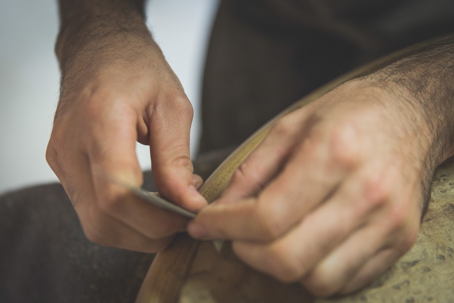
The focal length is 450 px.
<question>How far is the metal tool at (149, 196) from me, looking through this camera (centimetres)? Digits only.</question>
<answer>22.5</answer>
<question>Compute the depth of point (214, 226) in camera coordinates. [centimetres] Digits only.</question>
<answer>23.9</answer>
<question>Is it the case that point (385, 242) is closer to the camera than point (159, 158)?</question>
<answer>yes</answer>
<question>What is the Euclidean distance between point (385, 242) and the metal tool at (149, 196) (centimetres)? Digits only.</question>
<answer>12.8</answer>
